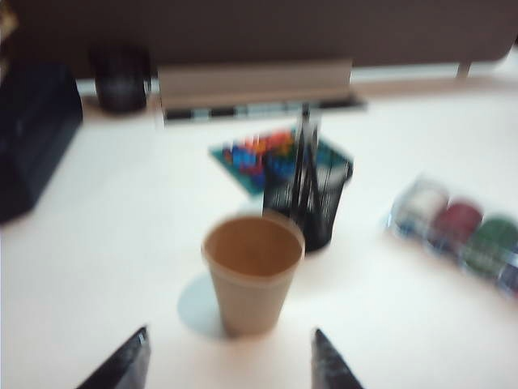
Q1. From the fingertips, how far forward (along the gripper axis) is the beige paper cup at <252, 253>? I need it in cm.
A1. 19.3

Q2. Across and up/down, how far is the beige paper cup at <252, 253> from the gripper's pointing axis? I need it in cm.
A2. left by 0.4, down by 12.1

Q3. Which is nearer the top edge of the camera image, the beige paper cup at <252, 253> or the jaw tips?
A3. the beige paper cup at <252, 253>

